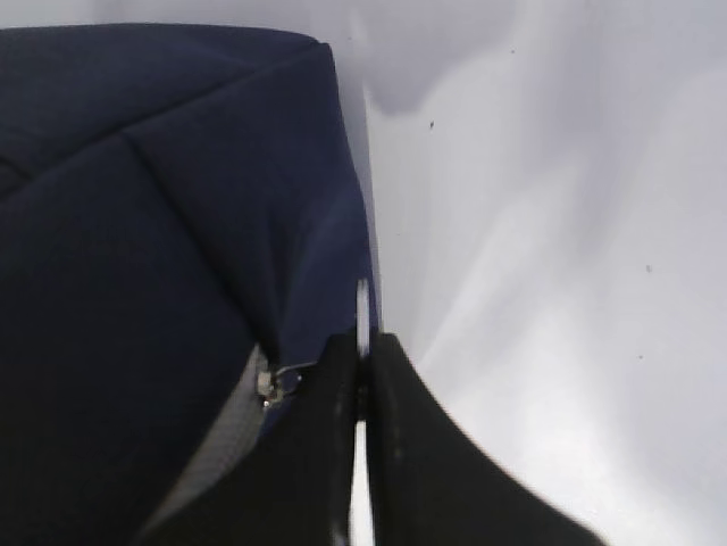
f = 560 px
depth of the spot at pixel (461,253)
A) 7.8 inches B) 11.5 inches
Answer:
A) 7.8 inches
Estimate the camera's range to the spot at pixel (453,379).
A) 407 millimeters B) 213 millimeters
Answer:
B) 213 millimeters
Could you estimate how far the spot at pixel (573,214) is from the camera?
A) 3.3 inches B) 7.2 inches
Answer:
B) 7.2 inches
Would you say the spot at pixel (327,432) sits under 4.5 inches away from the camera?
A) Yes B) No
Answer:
A) Yes
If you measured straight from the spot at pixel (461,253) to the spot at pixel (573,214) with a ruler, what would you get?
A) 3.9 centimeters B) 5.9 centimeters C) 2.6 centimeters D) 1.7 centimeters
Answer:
A) 3.9 centimeters
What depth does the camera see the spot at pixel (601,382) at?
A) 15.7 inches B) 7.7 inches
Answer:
B) 7.7 inches
